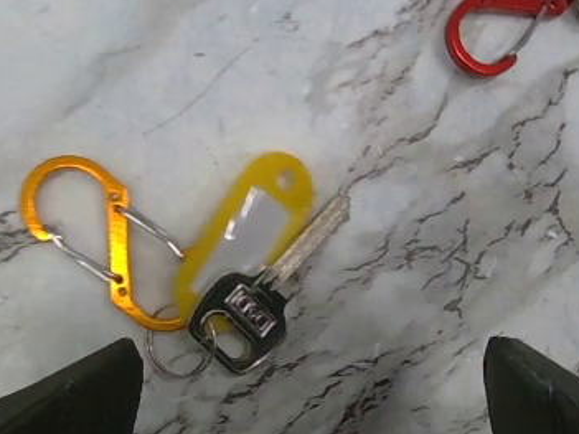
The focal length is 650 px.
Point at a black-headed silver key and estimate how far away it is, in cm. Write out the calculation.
Position in the image: (243, 316)
Endpoints: (213, 351), (349, 202)
Size in pixels = √((349 − 213)² + (351 − 202)²) = 202 px
Physical size ≈ 5.2 cm
Distance = focal length × physical size / size in pixels = 650 × 5.2 / 202 = 16.7 cm
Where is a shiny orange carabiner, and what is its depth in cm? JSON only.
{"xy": [81, 235], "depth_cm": 15.7}
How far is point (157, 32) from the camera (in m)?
0.161
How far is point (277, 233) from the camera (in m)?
0.168
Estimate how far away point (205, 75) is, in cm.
16.4
